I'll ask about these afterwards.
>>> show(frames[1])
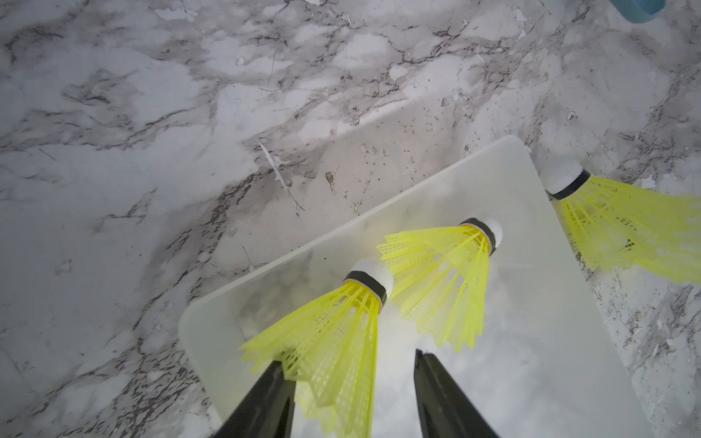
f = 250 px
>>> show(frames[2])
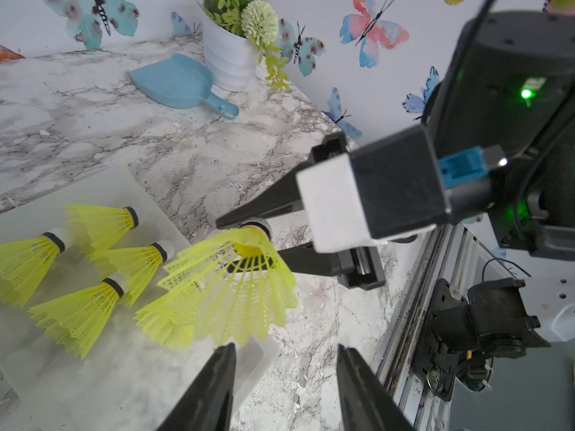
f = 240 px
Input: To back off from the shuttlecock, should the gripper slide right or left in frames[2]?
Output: right
